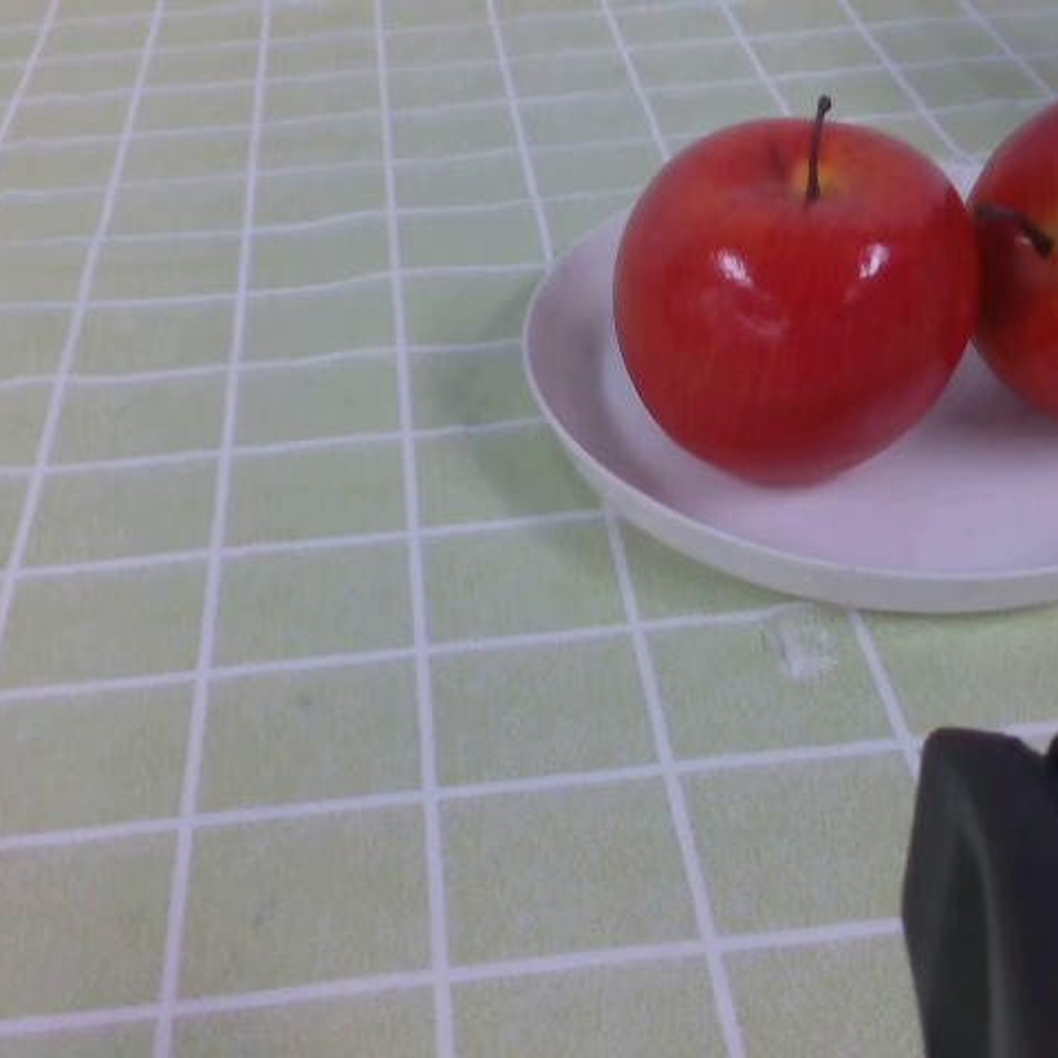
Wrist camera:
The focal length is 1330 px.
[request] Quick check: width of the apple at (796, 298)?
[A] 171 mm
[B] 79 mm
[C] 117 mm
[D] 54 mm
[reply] [B] 79 mm
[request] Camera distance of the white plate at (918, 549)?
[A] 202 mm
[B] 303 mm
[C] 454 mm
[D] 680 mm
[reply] [B] 303 mm
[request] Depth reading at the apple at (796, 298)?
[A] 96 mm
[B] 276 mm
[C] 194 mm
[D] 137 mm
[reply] [B] 276 mm
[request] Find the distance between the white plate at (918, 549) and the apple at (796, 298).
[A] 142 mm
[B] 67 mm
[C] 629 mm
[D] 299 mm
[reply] [B] 67 mm
